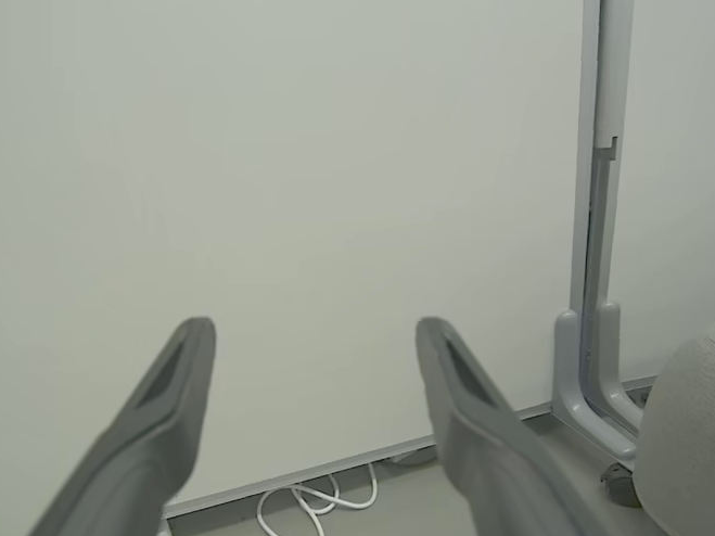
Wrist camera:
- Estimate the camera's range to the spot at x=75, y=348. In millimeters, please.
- 644mm
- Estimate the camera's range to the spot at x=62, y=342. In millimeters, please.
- 638mm
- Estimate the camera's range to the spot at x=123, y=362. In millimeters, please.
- 667mm
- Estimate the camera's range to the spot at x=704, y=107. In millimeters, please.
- 825mm
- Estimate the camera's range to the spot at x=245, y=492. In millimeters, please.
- 776mm
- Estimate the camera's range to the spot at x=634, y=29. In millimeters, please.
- 754mm
